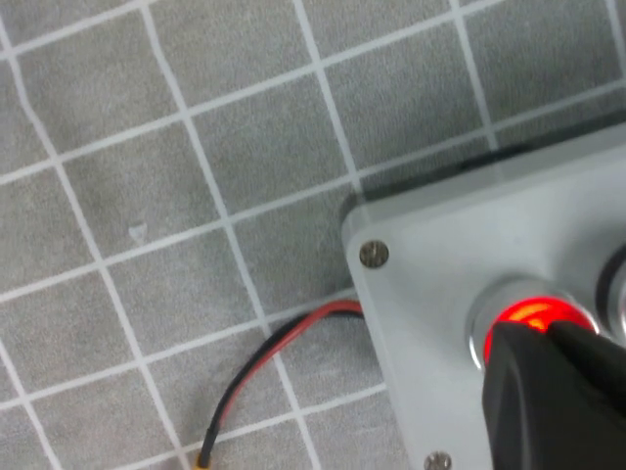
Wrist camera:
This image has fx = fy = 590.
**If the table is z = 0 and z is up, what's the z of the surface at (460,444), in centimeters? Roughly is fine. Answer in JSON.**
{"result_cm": 7}

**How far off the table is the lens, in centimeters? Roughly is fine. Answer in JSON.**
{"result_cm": 21}

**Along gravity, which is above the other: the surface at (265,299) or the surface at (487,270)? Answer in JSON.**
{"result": "surface at (487,270)"}

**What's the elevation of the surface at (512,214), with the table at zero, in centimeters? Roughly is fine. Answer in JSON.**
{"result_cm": 7}

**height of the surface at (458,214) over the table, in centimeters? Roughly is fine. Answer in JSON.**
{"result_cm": 6}

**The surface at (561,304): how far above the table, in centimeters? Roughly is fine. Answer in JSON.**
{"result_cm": 8}

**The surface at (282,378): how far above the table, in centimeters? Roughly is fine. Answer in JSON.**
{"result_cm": 0}

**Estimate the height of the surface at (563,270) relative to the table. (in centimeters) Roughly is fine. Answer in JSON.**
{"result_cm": 7}

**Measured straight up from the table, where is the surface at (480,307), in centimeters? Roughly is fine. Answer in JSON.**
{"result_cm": 7}

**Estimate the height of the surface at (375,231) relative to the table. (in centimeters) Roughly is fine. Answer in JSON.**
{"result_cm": 6}

